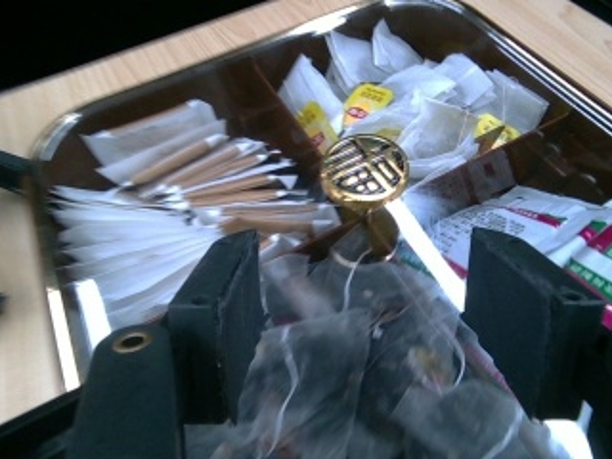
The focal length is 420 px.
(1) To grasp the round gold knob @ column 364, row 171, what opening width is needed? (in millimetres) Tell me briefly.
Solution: Measured across, the round gold knob @ column 364, row 171 comes to 32 mm.
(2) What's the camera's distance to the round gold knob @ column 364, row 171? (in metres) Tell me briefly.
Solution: From the lens, the round gold knob @ column 364, row 171 is about 0.156 m away.
